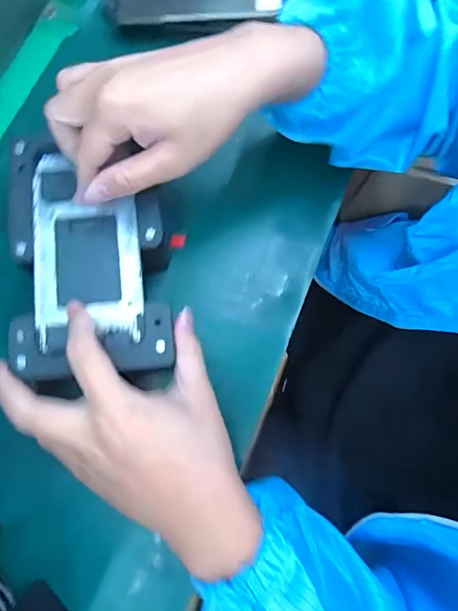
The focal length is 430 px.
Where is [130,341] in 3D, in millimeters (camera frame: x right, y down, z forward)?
(-68, 25, 288)

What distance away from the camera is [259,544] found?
0.799ft

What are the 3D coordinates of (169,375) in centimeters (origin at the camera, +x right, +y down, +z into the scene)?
(-4.0, 4.6, 28.2)

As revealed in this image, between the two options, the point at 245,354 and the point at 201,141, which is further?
the point at 245,354

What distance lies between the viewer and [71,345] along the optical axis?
0.255 metres

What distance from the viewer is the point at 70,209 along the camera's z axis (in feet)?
1.008

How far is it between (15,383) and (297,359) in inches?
13.33

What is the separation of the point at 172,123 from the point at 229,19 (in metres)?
0.223

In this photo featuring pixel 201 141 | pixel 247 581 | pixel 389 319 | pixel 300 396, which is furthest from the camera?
pixel 300 396

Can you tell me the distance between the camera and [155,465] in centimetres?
25.0

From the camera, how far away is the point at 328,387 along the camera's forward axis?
1.677 feet

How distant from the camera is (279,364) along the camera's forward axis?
35.5 cm

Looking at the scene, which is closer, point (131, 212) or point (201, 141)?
point (201, 141)

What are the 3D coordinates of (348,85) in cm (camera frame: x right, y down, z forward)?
(7.6, -14.1, 27.8)

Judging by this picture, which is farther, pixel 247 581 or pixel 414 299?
pixel 414 299

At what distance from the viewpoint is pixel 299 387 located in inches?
20.19

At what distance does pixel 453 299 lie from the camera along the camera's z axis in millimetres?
294

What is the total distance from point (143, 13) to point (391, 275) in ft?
1.089

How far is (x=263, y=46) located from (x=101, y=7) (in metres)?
0.239

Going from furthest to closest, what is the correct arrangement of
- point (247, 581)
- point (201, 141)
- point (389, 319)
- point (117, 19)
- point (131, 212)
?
1. point (117, 19)
2. point (389, 319)
3. point (131, 212)
4. point (201, 141)
5. point (247, 581)

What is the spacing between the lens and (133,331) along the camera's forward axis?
11.39 inches

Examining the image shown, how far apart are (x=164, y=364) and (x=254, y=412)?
9.3cm
